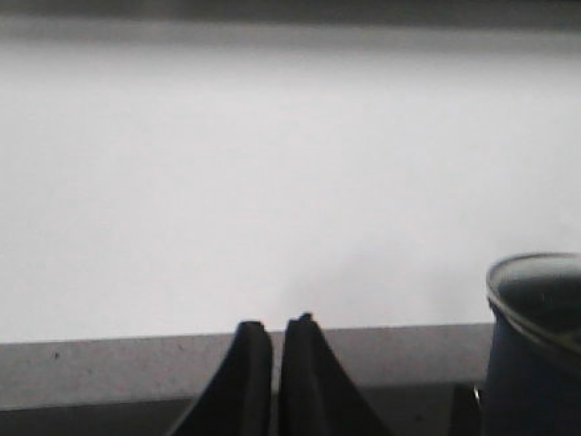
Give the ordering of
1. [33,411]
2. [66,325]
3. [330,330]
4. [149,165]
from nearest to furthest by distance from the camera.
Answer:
[33,411]
[149,165]
[66,325]
[330,330]

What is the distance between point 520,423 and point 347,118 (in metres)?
0.284

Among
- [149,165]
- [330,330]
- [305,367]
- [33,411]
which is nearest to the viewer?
[305,367]

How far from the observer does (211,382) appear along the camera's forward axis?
0.295ft

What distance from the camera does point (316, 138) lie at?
21.02 inches

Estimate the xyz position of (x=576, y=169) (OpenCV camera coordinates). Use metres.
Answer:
(0.255, -0.044, 0.589)

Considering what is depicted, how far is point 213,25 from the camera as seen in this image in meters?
0.489

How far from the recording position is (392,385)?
1.728 ft

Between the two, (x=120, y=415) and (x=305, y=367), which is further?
(x=120, y=415)

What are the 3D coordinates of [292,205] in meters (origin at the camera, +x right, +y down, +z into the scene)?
(0.002, -0.011, 0.550)

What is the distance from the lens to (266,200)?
1.785 ft

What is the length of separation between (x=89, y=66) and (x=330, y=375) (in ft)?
1.438

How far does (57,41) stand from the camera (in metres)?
0.469

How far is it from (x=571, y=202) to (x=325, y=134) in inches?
9.49

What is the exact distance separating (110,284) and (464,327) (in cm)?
32.5

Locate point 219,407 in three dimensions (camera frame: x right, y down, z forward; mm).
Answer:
(-9, 24, 83)

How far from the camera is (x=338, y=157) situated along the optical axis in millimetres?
543

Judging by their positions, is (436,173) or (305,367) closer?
(305,367)

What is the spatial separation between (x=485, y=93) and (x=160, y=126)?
0.272m

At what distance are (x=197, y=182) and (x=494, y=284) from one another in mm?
261

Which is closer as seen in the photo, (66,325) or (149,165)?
(149,165)

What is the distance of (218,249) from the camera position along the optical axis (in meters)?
0.553

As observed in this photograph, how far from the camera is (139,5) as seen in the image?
1.552 ft
